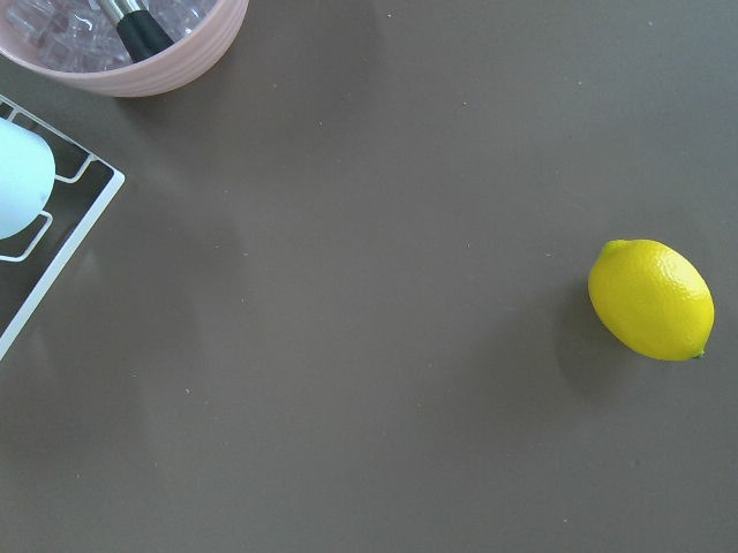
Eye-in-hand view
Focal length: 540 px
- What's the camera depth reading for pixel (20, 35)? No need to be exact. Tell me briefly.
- 0.38 metres, roughly.
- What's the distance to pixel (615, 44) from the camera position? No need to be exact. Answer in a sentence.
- The camera is 0.42 metres from pixel (615, 44).
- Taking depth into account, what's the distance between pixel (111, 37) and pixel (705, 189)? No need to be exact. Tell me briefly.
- 0.45 metres or so.
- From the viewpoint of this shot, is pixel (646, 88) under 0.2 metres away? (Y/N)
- N
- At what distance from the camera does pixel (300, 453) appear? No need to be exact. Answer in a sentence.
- It's roughly 0.39 metres from the lens.
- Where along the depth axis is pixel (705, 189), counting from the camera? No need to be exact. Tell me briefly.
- 0.40 metres from the camera.
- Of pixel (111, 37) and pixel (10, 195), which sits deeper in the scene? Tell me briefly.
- Pixel (111, 37), I'd say.
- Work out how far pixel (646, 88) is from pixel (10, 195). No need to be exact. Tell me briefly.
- Around 0.45 metres, point to point.
